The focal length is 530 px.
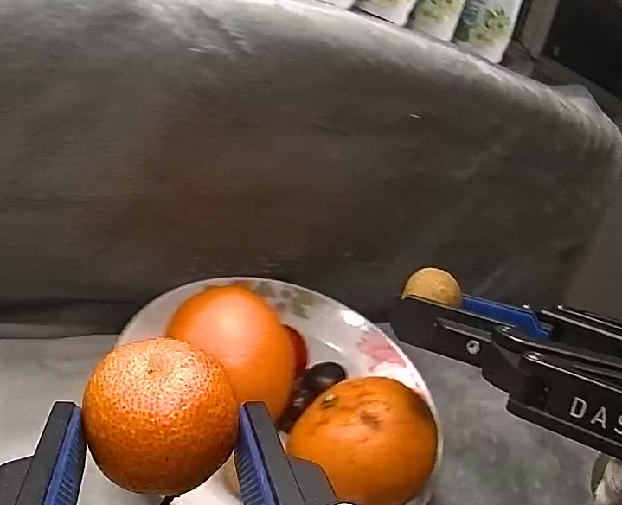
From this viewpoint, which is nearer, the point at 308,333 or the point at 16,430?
the point at 16,430

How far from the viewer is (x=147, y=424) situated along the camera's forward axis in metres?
0.097

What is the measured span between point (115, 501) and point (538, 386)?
183 mm

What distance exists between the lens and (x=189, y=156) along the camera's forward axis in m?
0.247

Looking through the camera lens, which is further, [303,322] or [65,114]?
[303,322]

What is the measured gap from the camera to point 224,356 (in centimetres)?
23.2

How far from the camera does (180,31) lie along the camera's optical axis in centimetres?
21.6

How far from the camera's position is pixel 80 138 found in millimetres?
215

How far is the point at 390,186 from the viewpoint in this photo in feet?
1.078

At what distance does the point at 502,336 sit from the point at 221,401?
11.0cm

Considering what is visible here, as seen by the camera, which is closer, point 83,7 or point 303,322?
point 83,7

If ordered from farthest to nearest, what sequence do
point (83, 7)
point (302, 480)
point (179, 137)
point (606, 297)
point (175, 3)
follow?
point (606, 297) → point (179, 137) → point (175, 3) → point (83, 7) → point (302, 480)

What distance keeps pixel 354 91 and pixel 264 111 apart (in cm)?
5.4

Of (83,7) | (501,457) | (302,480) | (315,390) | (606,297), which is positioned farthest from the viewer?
(606,297)

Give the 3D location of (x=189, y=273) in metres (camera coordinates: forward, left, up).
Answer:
(0.299, 0.069, -0.012)

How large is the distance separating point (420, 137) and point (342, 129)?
0.058 metres

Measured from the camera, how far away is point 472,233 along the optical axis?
0.393 m

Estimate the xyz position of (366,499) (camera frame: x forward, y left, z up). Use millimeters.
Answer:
(210, -29, -103)

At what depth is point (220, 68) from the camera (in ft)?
0.756

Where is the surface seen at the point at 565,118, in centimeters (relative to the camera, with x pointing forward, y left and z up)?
(37.4, -20.4, 10.2)

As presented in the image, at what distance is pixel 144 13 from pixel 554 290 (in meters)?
0.449

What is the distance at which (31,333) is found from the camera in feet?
0.884

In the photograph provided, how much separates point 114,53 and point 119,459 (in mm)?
173
